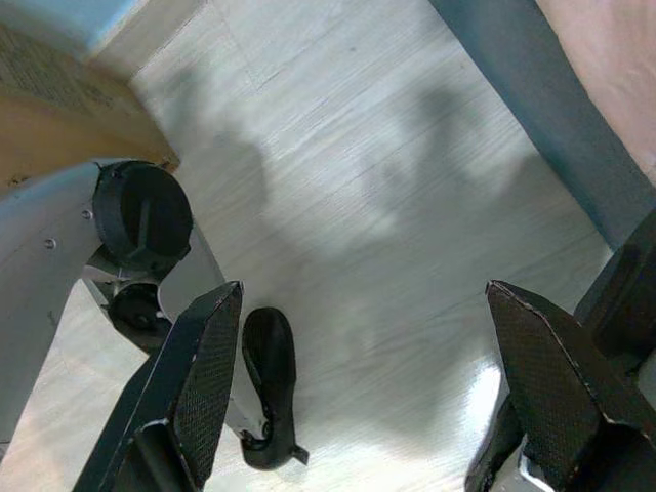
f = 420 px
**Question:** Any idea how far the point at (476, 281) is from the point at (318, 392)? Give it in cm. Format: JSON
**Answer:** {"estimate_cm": 25.4}

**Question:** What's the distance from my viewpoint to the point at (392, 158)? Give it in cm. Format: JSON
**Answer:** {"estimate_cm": 53.7}

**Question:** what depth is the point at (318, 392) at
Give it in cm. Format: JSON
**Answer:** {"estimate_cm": 55.8}

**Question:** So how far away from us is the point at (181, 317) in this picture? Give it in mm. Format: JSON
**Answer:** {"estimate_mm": 88}

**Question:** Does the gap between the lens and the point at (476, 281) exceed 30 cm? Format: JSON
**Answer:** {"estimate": true}

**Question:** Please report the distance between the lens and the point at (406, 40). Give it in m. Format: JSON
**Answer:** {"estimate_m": 0.530}

